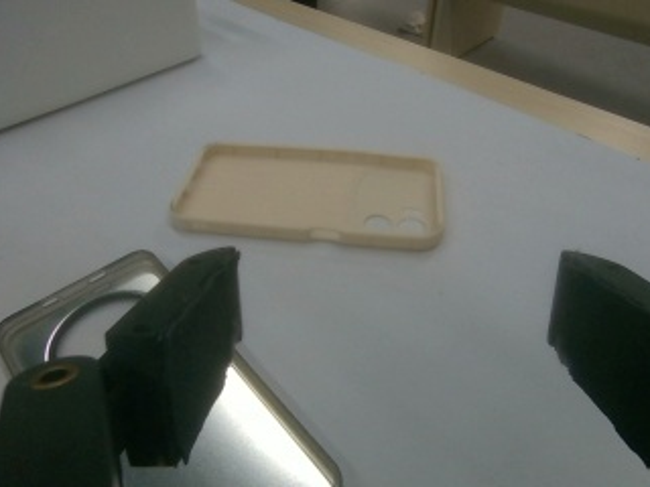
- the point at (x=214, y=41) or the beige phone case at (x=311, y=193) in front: beige phone case at (x=311, y=193)
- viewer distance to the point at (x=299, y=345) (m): 0.218
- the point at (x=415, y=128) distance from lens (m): 0.347
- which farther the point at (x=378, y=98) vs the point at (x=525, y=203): point at (x=378, y=98)
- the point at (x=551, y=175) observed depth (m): 0.302
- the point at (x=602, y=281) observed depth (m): 0.078
